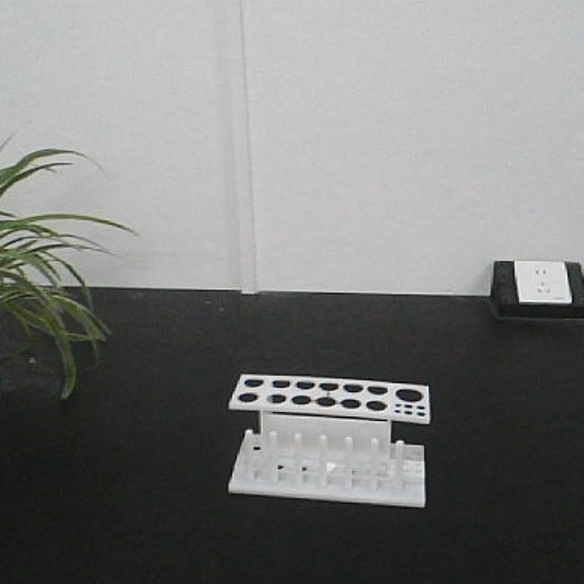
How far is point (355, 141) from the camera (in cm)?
120.8
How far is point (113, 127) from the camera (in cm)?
122.6
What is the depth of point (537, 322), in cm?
122.1
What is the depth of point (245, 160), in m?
1.226
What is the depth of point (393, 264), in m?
1.294
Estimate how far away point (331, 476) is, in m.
0.839
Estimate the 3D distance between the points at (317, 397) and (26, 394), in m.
0.465
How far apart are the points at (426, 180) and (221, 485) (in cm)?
64.2
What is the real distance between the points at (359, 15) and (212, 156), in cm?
32.2
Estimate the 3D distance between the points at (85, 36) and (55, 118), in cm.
14.3
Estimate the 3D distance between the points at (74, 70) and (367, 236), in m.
0.546
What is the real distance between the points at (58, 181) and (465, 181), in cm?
69.0
